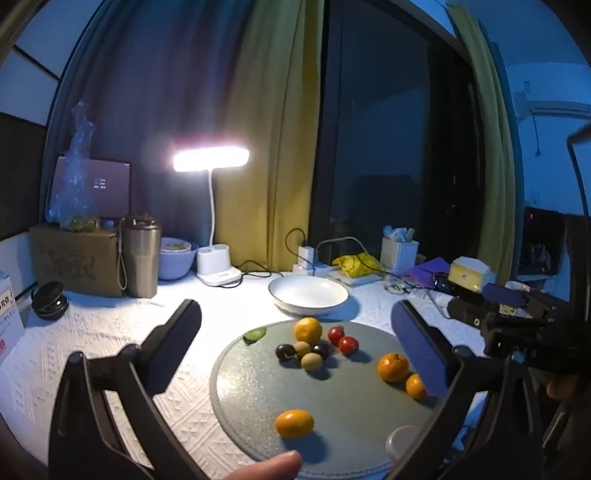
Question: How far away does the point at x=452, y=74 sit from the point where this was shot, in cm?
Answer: Roughly 85.4 cm

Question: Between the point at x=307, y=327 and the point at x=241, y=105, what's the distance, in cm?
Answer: Roughly 51.9 cm

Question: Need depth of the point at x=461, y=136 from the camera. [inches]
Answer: Roughly 36.0 in

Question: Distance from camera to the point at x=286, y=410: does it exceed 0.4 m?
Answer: No

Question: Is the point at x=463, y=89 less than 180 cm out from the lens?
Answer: Yes

